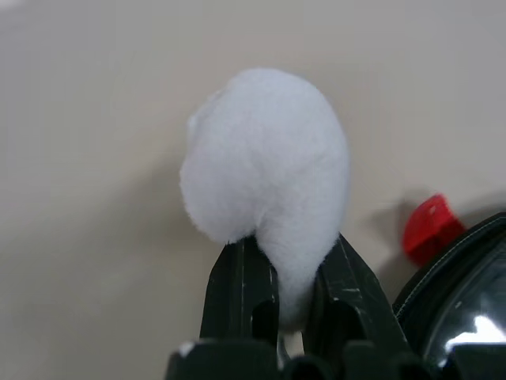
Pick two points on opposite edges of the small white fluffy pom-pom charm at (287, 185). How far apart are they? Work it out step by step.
Real span ≈ 3.6 cm
Endpoints: (219, 242), (345, 139)
Span in the image = √((345 - 219)² + (242 - 139)²) = 163 px
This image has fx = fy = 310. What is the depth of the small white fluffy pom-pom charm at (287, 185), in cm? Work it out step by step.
Distance from the camera = focal length × real span / span in the image = 310 × 3.6 / 163 = 6.8 cm
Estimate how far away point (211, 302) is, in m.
0.061
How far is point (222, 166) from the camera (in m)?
0.065
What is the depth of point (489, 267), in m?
0.107
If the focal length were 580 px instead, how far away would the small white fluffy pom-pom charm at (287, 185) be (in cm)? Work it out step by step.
Distance from the camera = focal length × real span / span in the image = 580 × 3.6 / 163 = 12.8 cm
